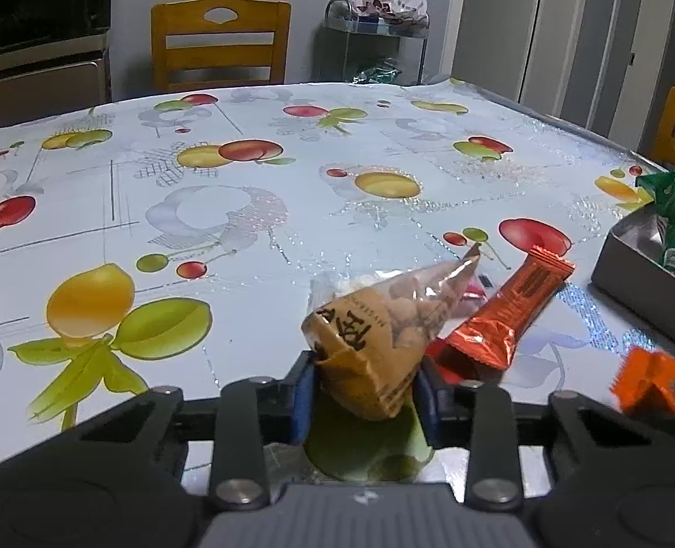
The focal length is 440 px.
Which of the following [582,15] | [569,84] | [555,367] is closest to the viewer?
[555,367]

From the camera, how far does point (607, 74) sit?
2361 millimetres

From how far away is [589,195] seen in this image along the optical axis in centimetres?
39.2

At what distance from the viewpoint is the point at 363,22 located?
121.8cm

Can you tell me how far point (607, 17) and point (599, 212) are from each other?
8.151ft

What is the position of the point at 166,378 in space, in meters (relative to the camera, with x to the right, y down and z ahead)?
(-0.075, 0.046, 0.176)

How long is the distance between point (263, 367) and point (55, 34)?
1.238 m

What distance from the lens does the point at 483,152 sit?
0.458m

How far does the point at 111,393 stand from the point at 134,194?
196 mm

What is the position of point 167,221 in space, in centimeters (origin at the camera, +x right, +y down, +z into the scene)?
(-11.8, -3.5, 28.3)

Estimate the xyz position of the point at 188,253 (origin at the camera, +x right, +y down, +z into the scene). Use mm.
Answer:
(-91, -12, 254)

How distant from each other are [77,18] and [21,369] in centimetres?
119.6

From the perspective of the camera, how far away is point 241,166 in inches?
14.44

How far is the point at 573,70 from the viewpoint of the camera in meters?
1.997

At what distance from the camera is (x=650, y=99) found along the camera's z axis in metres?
2.455

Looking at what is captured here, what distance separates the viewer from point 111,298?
0.213m

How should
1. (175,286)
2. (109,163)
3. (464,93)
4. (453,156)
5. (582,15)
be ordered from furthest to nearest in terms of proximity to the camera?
(582,15) > (464,93) > (453,156) > (109,163) > (175,286)

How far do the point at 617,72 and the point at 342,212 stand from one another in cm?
327.5

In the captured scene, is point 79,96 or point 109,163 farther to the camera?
point 79,96

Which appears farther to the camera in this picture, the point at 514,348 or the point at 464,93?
the point at 464,93

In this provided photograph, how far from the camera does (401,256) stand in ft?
0.884

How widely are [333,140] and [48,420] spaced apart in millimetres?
377

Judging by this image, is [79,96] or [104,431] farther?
[79,96]
